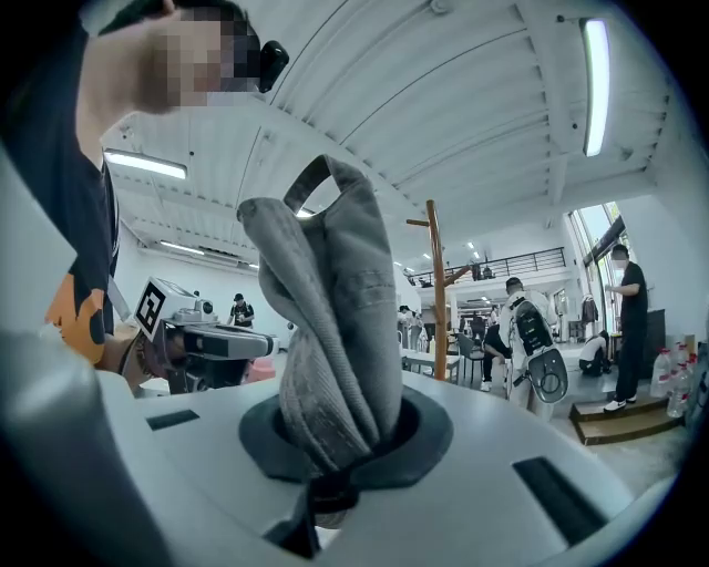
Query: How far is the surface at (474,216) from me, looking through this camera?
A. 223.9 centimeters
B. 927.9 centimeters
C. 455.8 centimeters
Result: A
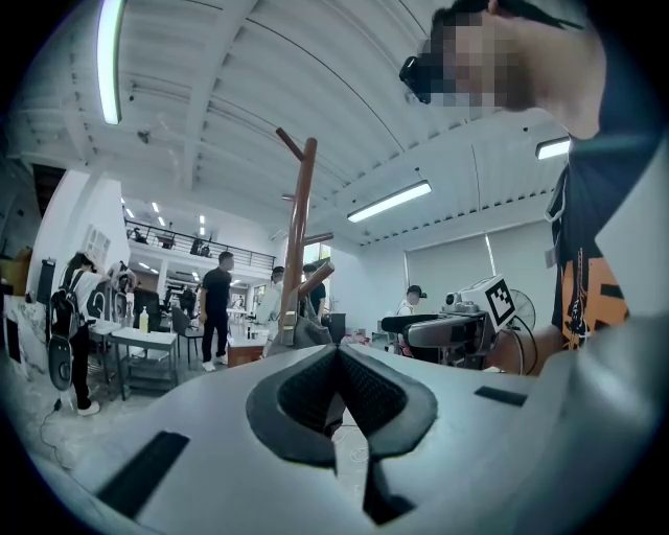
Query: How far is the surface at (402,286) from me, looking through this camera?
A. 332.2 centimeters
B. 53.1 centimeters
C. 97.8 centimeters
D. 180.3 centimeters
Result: A
